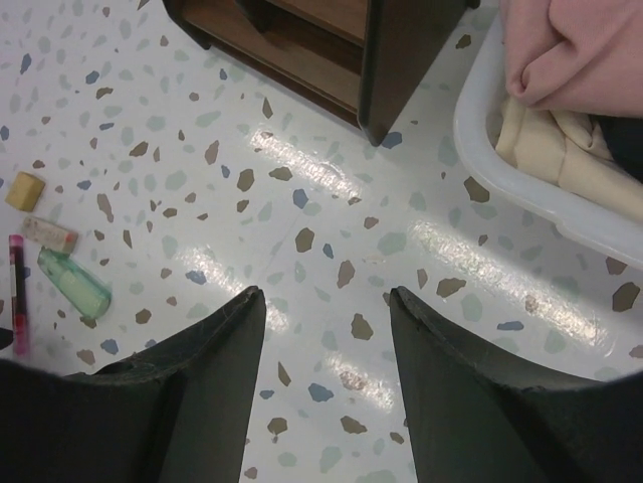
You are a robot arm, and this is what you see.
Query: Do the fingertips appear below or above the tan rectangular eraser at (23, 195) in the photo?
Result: Below
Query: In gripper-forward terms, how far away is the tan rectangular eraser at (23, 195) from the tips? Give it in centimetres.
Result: 18.8 centimetres
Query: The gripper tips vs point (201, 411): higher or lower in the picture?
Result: Higher
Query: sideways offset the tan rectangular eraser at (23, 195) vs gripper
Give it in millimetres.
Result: Left: 285 millimetres
